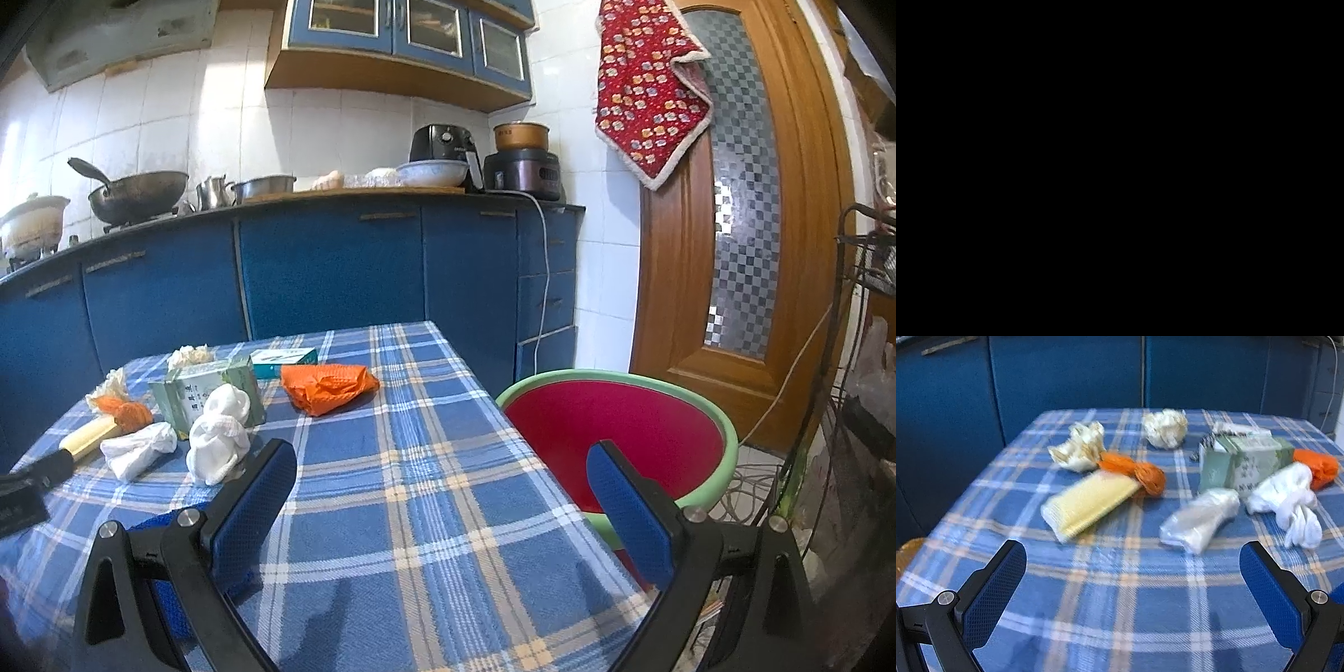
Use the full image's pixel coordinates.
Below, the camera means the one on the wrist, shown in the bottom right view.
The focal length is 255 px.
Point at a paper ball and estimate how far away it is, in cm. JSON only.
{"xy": [1165, 428], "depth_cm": 30.9}
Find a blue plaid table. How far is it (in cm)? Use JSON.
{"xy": [1140, 619], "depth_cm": 13.8}
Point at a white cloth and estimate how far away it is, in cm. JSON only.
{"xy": [1289, 504], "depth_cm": 17.9}
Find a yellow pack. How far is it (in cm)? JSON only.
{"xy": [1089, 504], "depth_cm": 20.7}
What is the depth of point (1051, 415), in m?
0.469
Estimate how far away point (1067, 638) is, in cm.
12.5
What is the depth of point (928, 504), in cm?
55.4
